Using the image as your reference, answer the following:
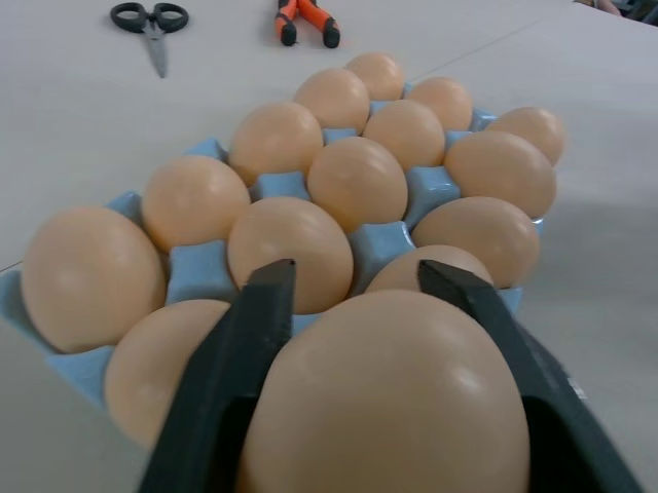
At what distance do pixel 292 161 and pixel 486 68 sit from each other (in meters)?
0.297

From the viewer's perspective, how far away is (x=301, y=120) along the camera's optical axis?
0.178 metres

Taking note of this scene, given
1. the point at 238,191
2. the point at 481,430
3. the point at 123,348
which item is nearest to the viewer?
the point at 481,430

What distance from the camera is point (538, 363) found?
0.065 metres

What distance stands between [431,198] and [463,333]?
12.1cm

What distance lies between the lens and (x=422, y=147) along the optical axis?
18.6cm

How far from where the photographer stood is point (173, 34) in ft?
1.155

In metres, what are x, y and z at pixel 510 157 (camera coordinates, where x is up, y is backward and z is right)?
(0.037, -0.163, 0.074)

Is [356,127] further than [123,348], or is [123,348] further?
[356,127]

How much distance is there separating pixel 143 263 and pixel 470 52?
39.0 cm

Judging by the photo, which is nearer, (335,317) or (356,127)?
(335,317)

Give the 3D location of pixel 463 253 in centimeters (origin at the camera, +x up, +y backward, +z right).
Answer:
(-0.2, -13.6, 4.6)

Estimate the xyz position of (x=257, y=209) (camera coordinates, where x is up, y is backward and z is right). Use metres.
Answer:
(0.013, -0.139, -0.024)

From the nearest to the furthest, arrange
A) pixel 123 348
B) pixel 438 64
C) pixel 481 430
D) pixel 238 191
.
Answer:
pixel 481 430, pixel 123 348, pixel 238 191, pixel 438 64

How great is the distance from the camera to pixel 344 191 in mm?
159

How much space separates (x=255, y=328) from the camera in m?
0.069

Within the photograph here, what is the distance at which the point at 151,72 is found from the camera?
306mm

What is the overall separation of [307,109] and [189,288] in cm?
10.6

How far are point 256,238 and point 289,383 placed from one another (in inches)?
3.06

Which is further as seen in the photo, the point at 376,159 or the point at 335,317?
the point at 376,159

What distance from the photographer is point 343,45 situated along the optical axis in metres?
0.372

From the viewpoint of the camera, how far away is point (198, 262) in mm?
141
